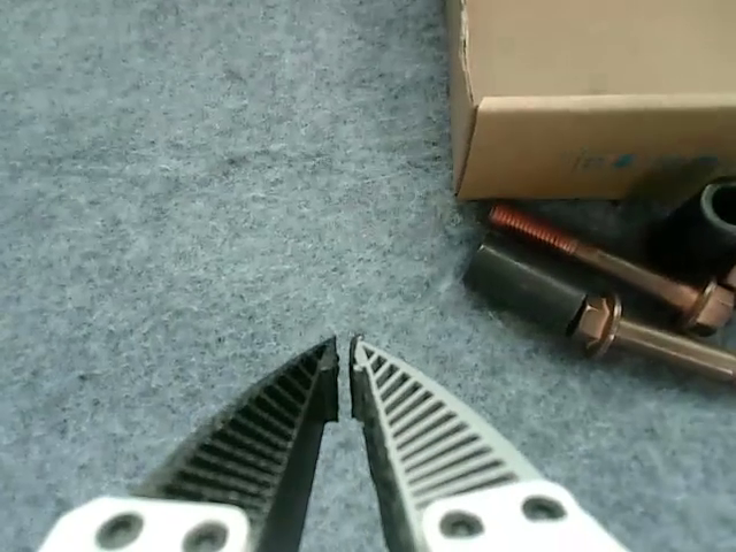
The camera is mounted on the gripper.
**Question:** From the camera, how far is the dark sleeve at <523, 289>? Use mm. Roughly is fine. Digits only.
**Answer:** 155

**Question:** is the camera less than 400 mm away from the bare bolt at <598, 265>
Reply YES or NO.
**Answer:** YES

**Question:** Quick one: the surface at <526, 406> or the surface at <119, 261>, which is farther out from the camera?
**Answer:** surface at <119, 261>

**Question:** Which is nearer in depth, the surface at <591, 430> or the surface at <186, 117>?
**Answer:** surface at <591, 430>

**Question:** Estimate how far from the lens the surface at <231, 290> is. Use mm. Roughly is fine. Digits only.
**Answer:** 176

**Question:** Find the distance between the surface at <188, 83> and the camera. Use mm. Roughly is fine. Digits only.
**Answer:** 205

